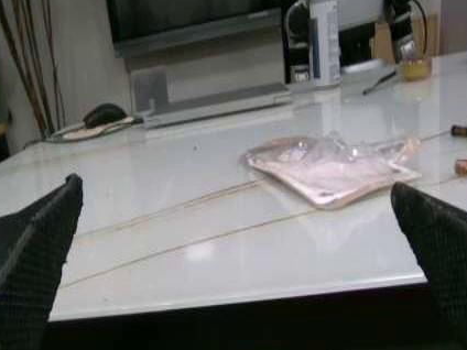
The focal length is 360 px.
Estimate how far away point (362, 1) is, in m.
0.96
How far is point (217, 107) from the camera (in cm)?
72.5
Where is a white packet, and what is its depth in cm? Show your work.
Position in the image: (329, 171)
Edges: (261, 171), (413, 171)
Apparent size = 413 − 261 = 152 px
True size ≈ 14.9 cm
Distance = focal length × true size ÷ apparent size = 360 × 14.9 ÷ 152 = 35.3 cm
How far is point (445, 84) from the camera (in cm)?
61.5
